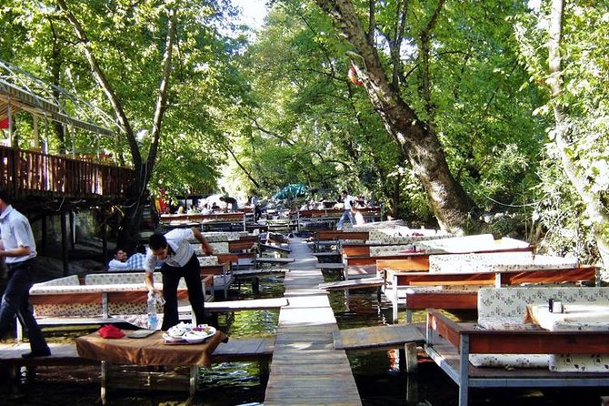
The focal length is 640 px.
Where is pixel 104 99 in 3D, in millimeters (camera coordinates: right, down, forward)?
(-8216, -4229, 26031)

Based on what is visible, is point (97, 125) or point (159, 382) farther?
point (97, 125)

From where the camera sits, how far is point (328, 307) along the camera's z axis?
10.5 metres

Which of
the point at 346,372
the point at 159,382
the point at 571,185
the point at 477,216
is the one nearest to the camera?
the point at 346,372

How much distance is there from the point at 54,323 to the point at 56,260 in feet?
38.1

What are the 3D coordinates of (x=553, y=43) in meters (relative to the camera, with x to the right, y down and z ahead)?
(3.76, -2.42, 9.62)

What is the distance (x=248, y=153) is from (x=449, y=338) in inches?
1701

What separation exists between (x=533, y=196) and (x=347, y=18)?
6.69 metres

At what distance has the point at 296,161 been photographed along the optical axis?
3366cm

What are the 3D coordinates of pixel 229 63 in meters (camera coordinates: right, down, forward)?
(-3.12, -5.81, 26.45)

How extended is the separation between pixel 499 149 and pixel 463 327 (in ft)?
50.2

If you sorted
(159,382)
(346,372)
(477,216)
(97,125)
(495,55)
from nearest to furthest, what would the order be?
(346,372) < (159,382) < (477,216) < (495,55) < (97,125)

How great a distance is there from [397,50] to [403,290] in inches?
260

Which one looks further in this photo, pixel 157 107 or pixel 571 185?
pixel 157 107

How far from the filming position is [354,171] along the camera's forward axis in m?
30.4

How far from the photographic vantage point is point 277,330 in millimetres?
8922

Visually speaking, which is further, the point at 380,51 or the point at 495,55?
the point at 380,51

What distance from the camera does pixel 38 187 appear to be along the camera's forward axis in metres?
15.8

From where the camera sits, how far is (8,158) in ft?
47.2

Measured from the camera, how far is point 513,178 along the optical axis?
20844mm

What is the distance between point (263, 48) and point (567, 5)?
25.5 m

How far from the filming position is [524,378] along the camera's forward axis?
5.73 metres

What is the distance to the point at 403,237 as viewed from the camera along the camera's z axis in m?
15.6
